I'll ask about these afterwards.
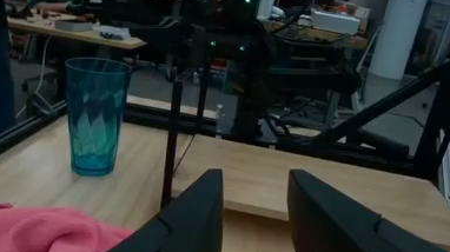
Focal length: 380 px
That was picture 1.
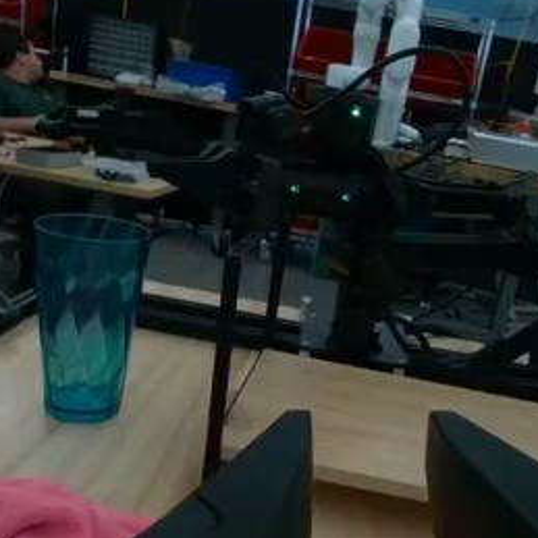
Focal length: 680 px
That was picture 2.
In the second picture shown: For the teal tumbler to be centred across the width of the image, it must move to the right.
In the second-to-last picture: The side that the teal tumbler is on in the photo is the left.
